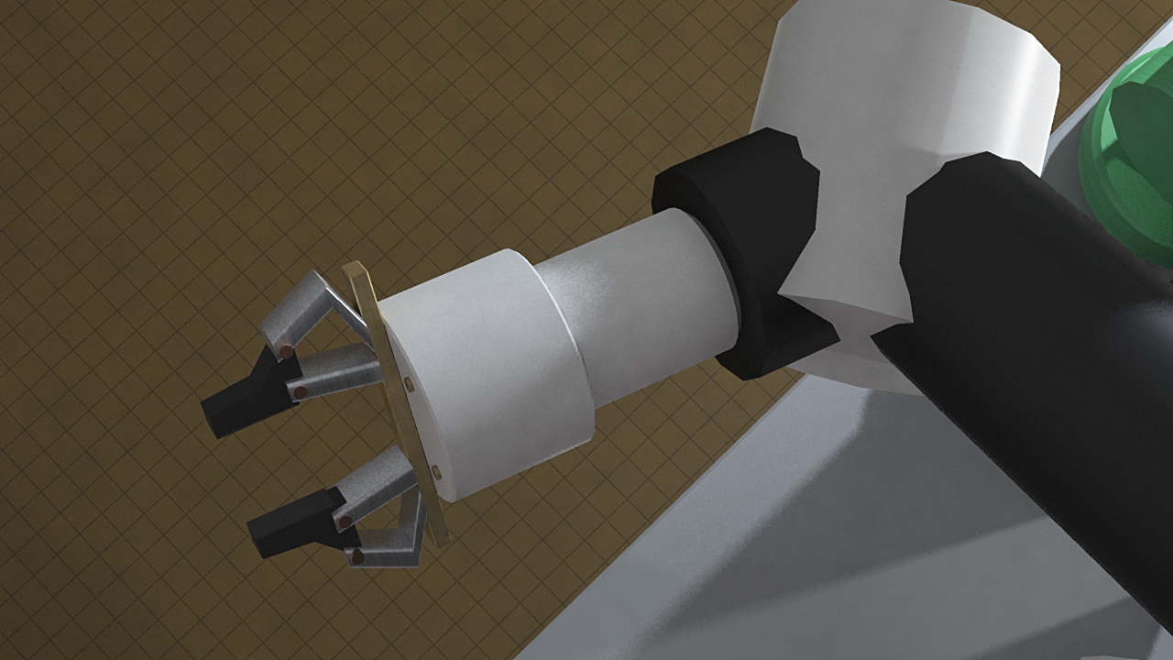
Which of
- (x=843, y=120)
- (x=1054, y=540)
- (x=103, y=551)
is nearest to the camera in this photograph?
(x=843, y=120)

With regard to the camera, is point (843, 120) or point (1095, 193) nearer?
point (843, 120)

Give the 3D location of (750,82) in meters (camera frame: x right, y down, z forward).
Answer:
(0.159, -0.241, 1.916)

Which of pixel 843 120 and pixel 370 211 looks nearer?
pixel 843 120

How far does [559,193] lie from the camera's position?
6.195 feet

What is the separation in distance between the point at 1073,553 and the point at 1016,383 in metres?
0.413

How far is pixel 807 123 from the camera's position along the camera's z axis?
0.643 m

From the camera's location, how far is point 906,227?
0.622 m

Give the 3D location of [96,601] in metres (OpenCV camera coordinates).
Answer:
(-0.446, 0.247, 1.792)

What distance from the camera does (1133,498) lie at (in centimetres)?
55.3

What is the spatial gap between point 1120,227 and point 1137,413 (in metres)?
0.456

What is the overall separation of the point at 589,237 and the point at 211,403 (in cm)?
128.7

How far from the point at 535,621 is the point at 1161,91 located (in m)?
1.022

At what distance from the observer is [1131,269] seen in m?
0.593

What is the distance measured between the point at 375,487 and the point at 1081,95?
4.672 ft

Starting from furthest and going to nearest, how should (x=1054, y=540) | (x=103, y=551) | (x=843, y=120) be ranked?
(x=103, y=551) > (x=1054, y=540) > (x=843, y=120)

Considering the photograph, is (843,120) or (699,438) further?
(699,438)

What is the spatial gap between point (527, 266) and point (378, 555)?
107 mm

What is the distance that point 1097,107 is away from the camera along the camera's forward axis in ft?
3.264

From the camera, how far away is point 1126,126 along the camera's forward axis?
0.936 m

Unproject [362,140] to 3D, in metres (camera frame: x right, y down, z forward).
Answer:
(-0.217, -0.183, 1.902)

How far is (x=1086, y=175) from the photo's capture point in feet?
3.289

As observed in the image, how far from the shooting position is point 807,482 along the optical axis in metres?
0.979
